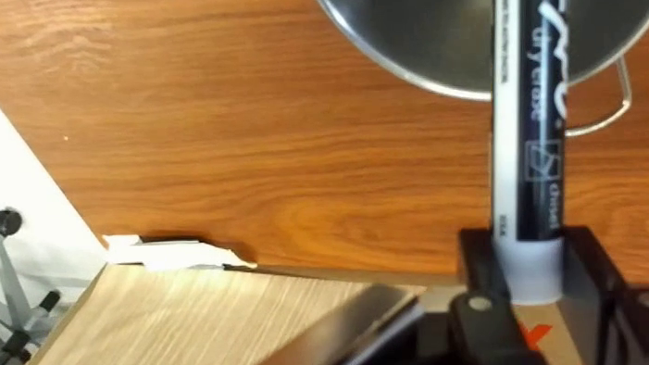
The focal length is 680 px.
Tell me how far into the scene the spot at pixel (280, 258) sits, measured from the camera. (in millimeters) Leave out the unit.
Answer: 395
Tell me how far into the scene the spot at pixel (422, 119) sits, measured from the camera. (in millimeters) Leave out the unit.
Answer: 289
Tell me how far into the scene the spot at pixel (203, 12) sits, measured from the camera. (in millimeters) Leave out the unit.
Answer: 297
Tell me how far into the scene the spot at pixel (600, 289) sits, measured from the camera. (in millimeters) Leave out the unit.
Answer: 129
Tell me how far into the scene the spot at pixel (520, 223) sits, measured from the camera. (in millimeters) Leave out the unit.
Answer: 154
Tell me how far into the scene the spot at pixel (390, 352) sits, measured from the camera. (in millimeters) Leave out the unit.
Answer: 117
